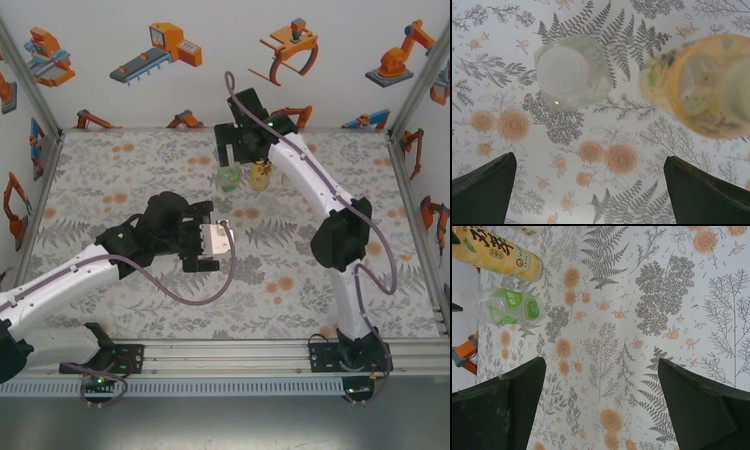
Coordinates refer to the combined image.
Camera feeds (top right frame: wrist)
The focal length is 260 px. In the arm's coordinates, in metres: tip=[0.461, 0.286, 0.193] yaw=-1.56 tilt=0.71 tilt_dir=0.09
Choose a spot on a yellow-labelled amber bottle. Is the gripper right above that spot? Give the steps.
Yellow-labelled amber bottle: pixel (695, 88)
Where the gripper would land: (602, 118)
Error right in the image ≈ 0.057 m
Error up in the image ≈ 0.040 m
Image right, in the arm's axes = (cos(yaw), sin(yaw)) = (cos(-1.56), sin(-1.56)) = (0.011, -1.000)
Image up, in the arm's axes = (-sin(yaw), cos(yaw)) = (1.000, 0.011)
Move = error right × image right + error up × image up = 0.057 × (0.011, -1.000) + 0.040 × (1.000, 0.011) = (0.041, -0.057) m
Target = tip + move = (0.461, 0.286) + (0.041, -0.057) = (0.502, 0.229) m
Distance to move = √(0.041² + (-0.057)²) = 0.070 m
Lined up (within 0.02 m)? 0.070 ≥ 0.02, so no
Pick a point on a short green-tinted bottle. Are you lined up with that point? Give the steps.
Short green-tinted bottle: pixel (572, 72)
Where the gripper would land: (602, 118)
Error right in the image ≈ -0.012 m
Error up in the image ≈ 0.050 m
Image right, in the arm's axes = (cos(yaw), sin(yaw)) = (cos(-1.56), sin(-1.56)) = (0.011, -1.000)
Image up, in the arm's axes = (-sin(yaw), cos(yaw)) = (1.000, 0.011)
Move = error right × image right + error up × image up = -0.012 × (0.011, -1.000) + 0.050 × (1.000, 0.011) = (0.050, 0.013) m
Target = tip + move = (0.461, 0.286) + (0.050, 0.013) = (0.511, 0.299) m
Distance to move = √(0.050² + 0.013²) = 0.052 m
Lined up (within 0.02 m)? 0.052 ≥ 0.02, so no
